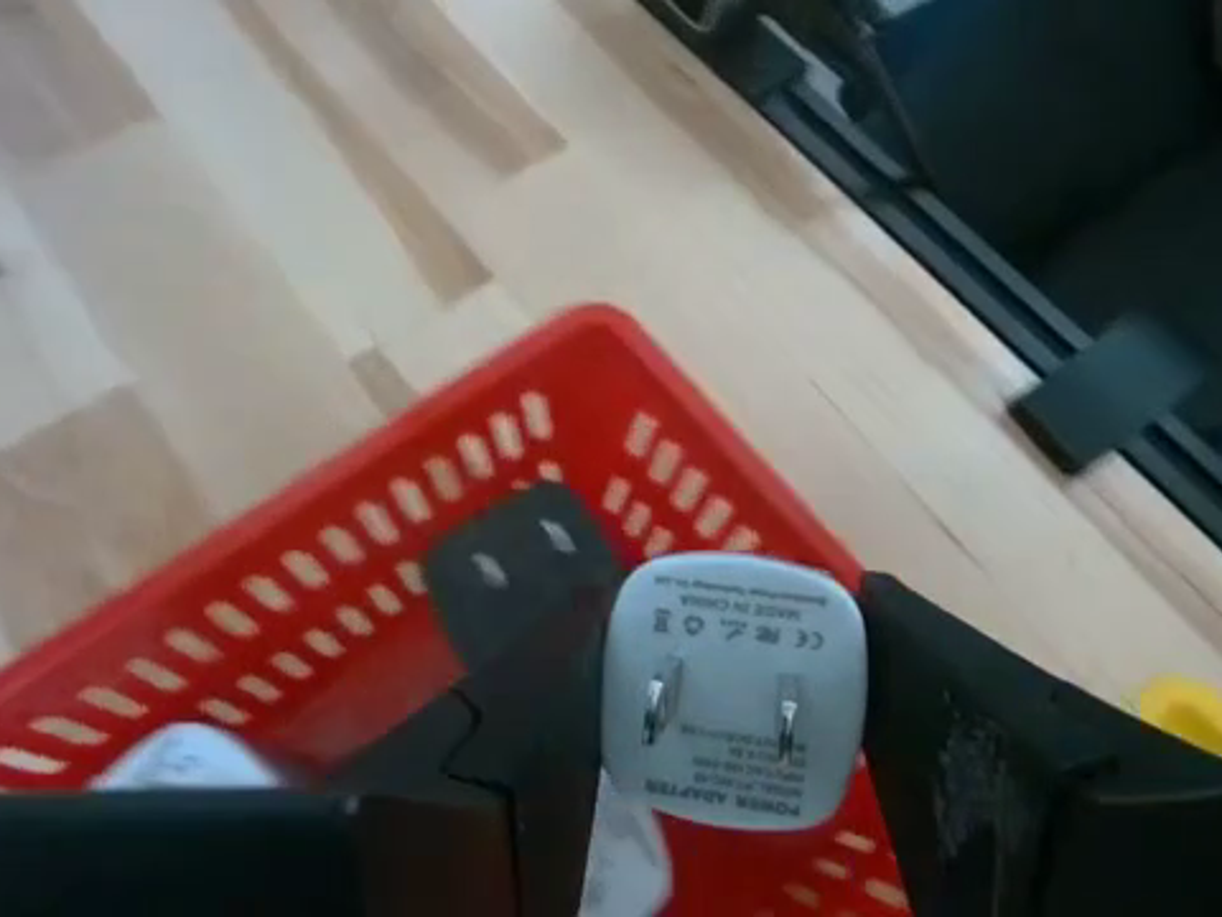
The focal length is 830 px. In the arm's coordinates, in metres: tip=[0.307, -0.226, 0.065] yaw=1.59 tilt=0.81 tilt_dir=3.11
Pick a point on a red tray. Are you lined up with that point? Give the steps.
Red tray: pixel (276, 640)
Where the gripper would land if it went straight down: (733, 610)
Gap right in the image: about -0.077 m
Gap up in the image: about 0.006 m (as if seen from straight overhead; perspective puts the point's pixel below the landing spot)
Image right, in the arm's axes = (cos(yaw), sin(yaw)) = (cos(1.59), sin(1.59)) = (-0.019, 1.000)
Image up, in the arm's axes = (-sin(yaw), cos(yaw)) = (-1.000, -0.019)
Move = gap right * image right + gap up * image up = -0.077 * (-0.019, 1.000) + 0.006 * (-1.000, -0.019) = (-0.005, -0.077) m
Goal = tip + move = (0.307, -0.226) + (-0.005, -0.077) = (0.302, -0.303) m
Distance to move = sqrt((-0.005)^2 + (-0.077)^2) = 0.077 m
Lined up (within 0.02 m)? 0.077 >= 0.02, so no
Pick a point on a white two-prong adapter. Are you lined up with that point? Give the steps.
White two-prong adapter: pixel (734, 673)
Where the gripper would land if it went straight down: (733, 610)
Gap right in the image: about -0.002 m
Gap up in the image: about -0.011 m
Image right, in the arm's axes = (cos(yaw), sin(yaw)) = (cos(1.59), sin(1.59)) = (-0.019, 1.000)
Image up, in the arm's axes = (-sin(yaw), cos(yaw)) = (-1.000, -0.019)
Move = gap right * image right + gap up * image up = -0.002 * (-0.019, 1.000) + (-0.011) * (-1.000, -0.019) = (0.011, -0.002) m
Goal = tip + move = (0.307, -0.226) + (0.011, -0.002) = (0.318, -0.228) m
Distance to move = sqrt(0.011^2 + (-0.002)^2) = 0.011 m
Lined up (within 0.02 m)? 0.011 < 0.02, so yes
